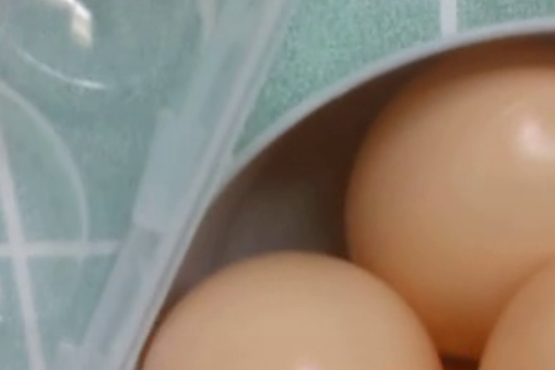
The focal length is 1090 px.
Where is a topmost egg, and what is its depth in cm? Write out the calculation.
Position in the image: (509, 158)
Edge pixels: (413, 78), (551, 257)
Size in the image = √((551 - 413)² + (257 - 78)²) = 226 px
Physical size ≈ 3.3 cm
Depth = focal length × physical size / size in the image = 1090 × 3.3 / 226 = 15.9 cm
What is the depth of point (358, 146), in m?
0.18
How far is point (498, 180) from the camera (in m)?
0.15
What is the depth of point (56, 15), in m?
0.18
